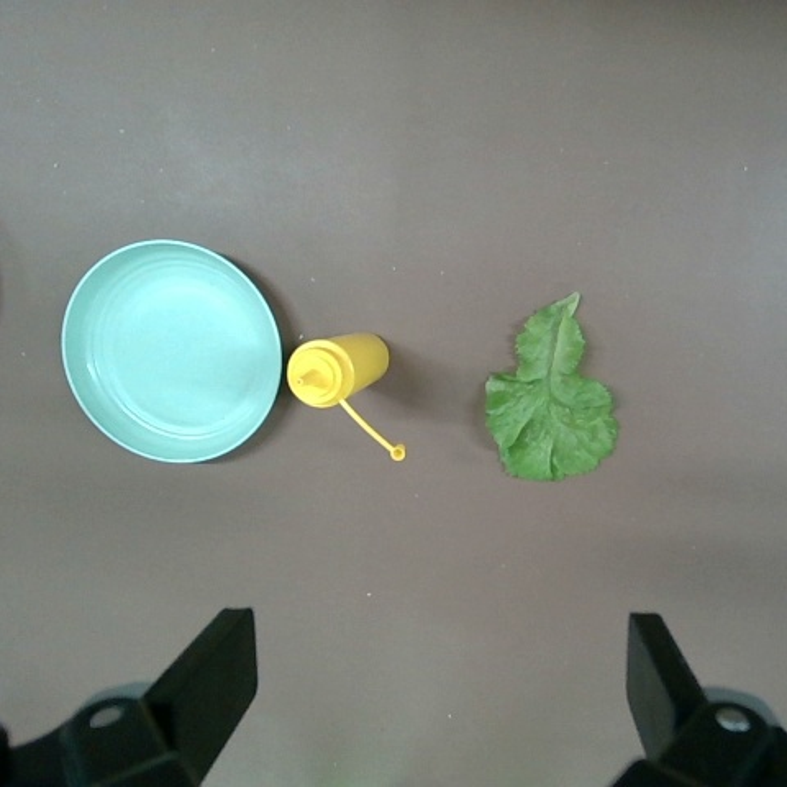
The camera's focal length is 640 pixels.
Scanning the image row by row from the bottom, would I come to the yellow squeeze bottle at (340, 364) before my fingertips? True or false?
False.
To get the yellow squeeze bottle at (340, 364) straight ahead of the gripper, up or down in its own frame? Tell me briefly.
You'd move up.
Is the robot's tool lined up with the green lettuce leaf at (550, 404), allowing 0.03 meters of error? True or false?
False
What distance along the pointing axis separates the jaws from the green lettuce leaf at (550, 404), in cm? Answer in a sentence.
The fingertips would draw level with the green lettuce leaf at (550, 404) after a forward move of 41.0 centimeters.
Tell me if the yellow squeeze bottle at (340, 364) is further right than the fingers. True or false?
False
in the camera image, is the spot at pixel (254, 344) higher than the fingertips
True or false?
True.
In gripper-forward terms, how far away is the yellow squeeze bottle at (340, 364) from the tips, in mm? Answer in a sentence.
The axial distance from the jaws to the yellow squeeze bottle at (340, 364) is 279 millimeters.
